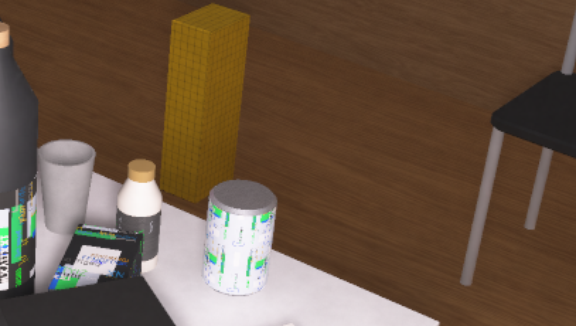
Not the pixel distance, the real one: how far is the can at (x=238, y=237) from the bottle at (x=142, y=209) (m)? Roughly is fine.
0.1
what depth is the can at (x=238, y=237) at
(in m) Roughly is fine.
1.2
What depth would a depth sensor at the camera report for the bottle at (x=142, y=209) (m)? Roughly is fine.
1.2
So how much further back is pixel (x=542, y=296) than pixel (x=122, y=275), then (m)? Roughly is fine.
1.8
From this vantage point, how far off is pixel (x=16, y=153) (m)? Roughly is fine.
1.1
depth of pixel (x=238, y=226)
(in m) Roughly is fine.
1.2
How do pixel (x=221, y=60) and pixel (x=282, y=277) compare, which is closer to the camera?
pixel (x=282, y=277)
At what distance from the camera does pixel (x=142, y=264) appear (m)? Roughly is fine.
1.3
